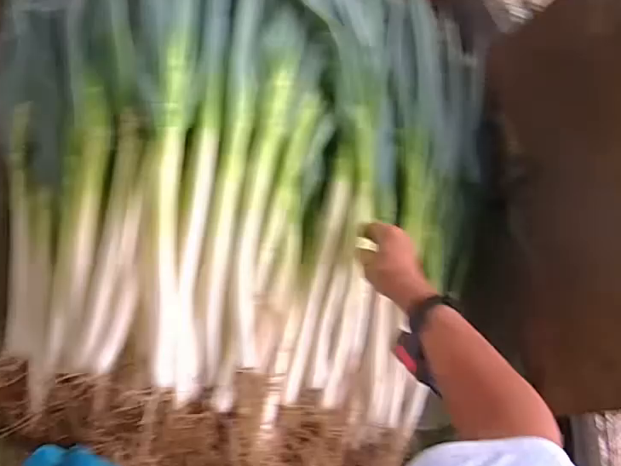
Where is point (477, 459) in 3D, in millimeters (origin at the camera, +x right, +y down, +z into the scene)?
(118, 137, 310)

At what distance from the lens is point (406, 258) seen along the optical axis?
62.8 cm

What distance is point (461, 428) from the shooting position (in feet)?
1.387

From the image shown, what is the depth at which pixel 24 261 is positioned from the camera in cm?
67.5

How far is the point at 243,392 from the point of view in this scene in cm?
64.3

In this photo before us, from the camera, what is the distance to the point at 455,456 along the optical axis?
0.318 m

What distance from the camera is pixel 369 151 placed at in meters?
0.787

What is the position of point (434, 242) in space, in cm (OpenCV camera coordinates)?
(20.8, 0.9, 85.8)

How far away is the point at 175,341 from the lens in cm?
62.0

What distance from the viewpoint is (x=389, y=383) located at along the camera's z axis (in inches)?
30.67

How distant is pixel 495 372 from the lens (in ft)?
1.458
